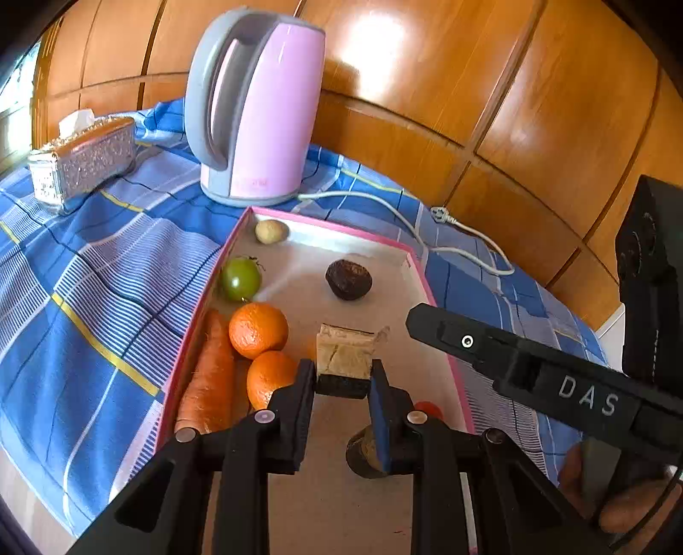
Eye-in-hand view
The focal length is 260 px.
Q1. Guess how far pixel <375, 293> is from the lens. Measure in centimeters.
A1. 25.7

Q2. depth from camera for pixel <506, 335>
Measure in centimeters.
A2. 8.0

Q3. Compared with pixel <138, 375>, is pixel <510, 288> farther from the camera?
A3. Yes

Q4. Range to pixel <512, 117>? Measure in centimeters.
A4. 31.5

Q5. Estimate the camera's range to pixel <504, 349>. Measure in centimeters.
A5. 7.1

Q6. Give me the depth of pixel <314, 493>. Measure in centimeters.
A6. 12.0

